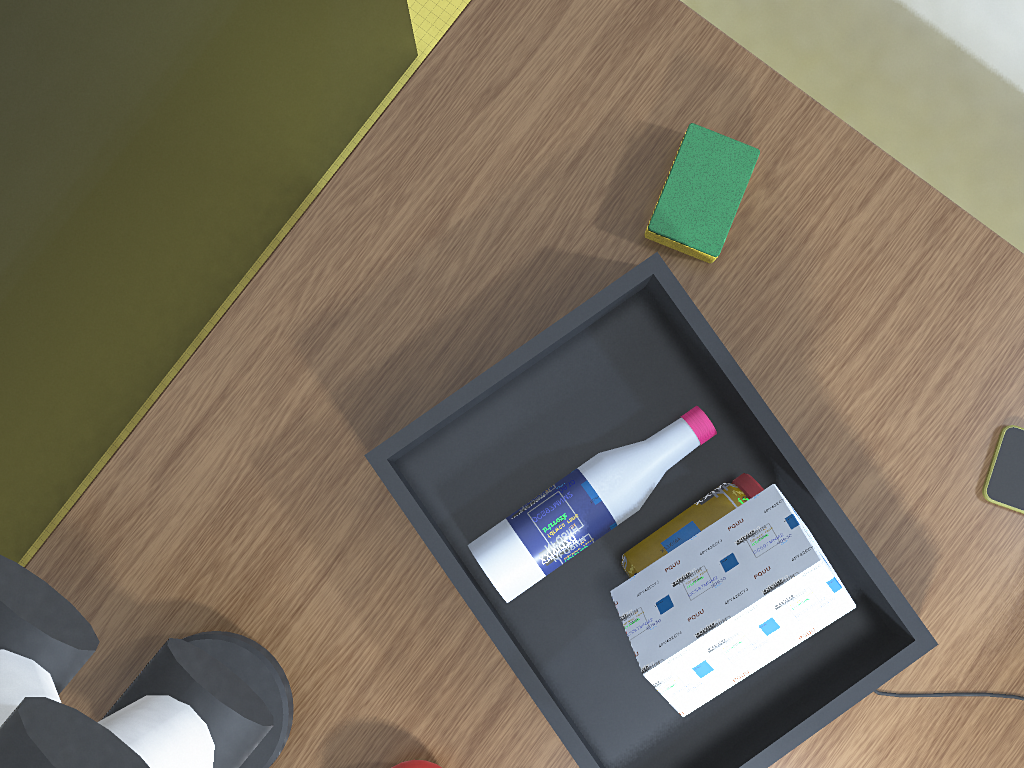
**Question:** What's the depth of the sponge seen at (702, 193) in this frame? Roughly is fine.
**Answer:** 1.2 m

**Question:** Estimate how far from the lens the bottle seen at (583, 506) is. Roughly is fine.
**Answer:** 1.2 m

**Question:** If I'm looking through this camera, how far away is the box seen at (729, 601)? Roughly is fine.
**Answer:** 1.1 m

**Question:** depth from camera for the spot at (310, 307)
Roughly is fine.
**Answer:** 1.2 m

**Question:** Kindly provide the distance between the spot at (903, 309) and the sponge seen at (702, 193). Roughly is fine.
**Answer:** 0.2 m

**Question:** Any idea how far the spot at (310, 307) is from the bottle seen at (583, 506)? Roughly is fine.
**Answer:** 0.3 m

**Question:** I need to know if the spot at (268, 461) is closer than 1.9 m to the camera. Reply YES or NO.
**Answer:** YES

